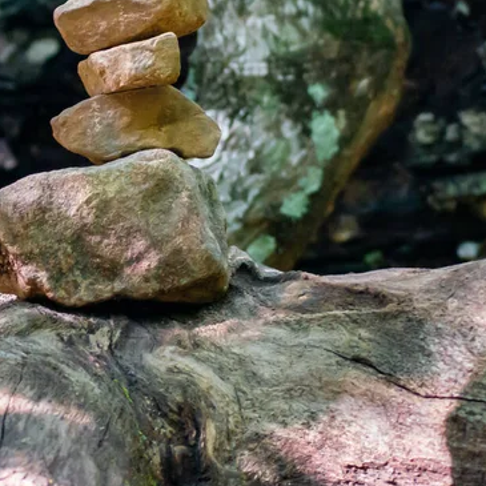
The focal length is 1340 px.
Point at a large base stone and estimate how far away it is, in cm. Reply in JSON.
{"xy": [108, 235], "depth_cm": 77.5}
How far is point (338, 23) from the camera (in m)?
1.159
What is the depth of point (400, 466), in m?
0.683
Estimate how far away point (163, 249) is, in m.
0.771
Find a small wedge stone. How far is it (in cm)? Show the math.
Position in the image: (136, 125)
Endpoints: (52, 127), (216, 124)
Size in the image = √((216 - 52)² + (127 - 124)²) = 164 px
True size ≈ 10.5 cm
Distance from the camera = focal length × true size / size in the image = 1340 × 10.5 / 164 = 85.8 cm
